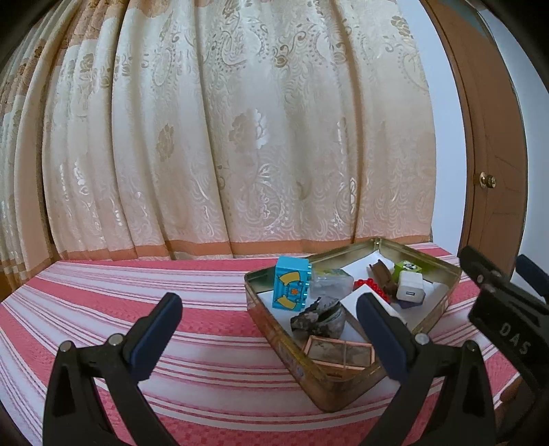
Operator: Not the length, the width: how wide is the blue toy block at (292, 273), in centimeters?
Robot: 4.2 centimeters
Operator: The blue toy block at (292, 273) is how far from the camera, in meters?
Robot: 0.240 meters
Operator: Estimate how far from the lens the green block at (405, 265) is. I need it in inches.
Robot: 11.3 inches
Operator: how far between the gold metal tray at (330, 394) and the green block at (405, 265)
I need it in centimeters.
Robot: 25.7 centimeters
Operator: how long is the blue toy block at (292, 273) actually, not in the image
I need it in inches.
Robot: 2.7 inches
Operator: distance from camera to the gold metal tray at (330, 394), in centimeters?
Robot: 11.5 centimeters
